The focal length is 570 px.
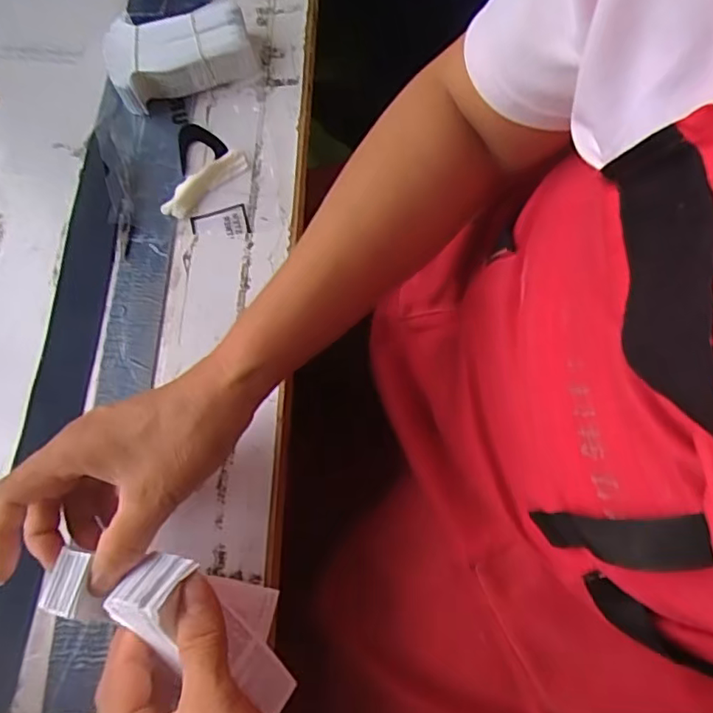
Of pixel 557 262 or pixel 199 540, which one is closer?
pixel 557 262

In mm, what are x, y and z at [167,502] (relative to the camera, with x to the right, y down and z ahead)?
(-95, 73, 292)

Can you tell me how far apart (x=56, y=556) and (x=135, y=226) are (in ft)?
0.78

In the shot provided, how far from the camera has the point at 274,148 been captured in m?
0.45

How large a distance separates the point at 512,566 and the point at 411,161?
0.842 ft

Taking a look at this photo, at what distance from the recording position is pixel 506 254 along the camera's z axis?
1.152 ft

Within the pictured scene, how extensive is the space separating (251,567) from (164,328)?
0.18 metres

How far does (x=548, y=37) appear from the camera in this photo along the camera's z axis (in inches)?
10.25

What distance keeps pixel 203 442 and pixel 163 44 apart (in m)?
0.34

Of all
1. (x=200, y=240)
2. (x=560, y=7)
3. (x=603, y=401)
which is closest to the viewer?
(x=560, y=7)

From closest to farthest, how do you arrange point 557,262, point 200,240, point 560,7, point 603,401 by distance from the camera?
1. point 560,7
2. point 603,401
3. point 557,262
4. point 200,240

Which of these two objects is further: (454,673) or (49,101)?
(49,101)

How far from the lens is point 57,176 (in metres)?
0.45

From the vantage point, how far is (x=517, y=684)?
1.156 feet

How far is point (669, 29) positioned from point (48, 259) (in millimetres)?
420

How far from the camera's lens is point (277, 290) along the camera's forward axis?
32.1 centimetres

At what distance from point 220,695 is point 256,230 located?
0.30 meters

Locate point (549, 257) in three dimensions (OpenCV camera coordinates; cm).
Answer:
(10.8, -5.5, 31.6)

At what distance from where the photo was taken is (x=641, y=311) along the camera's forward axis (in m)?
0.22

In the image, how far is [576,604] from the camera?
13.59 inches

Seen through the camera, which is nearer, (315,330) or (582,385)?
(582,385)

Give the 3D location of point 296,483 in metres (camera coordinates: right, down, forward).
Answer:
(-0.047, 0.099, 0.452)

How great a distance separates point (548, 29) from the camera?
0.848ft
